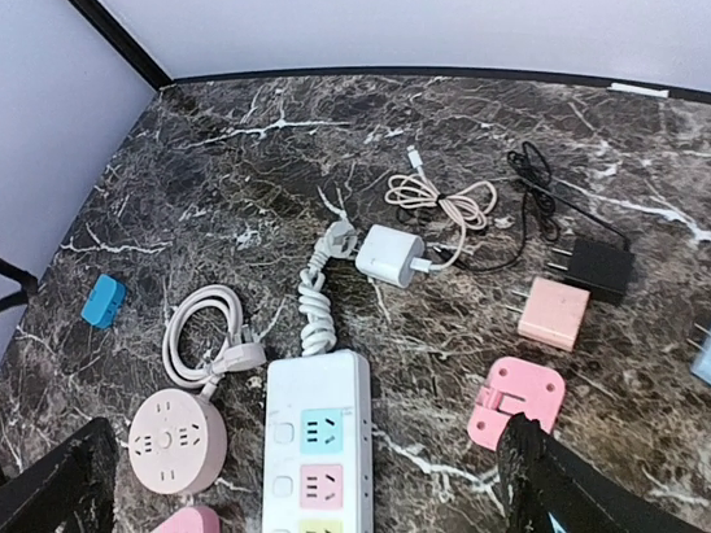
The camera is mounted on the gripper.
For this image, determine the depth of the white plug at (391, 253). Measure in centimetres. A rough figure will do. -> Around 35 centimetres.
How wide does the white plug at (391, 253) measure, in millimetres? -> Maybe 59 millimetres.
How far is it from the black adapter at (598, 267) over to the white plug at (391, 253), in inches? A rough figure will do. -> About 6 inches.
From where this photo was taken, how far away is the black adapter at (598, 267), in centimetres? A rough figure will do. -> Its depth is about 27 centimetres.
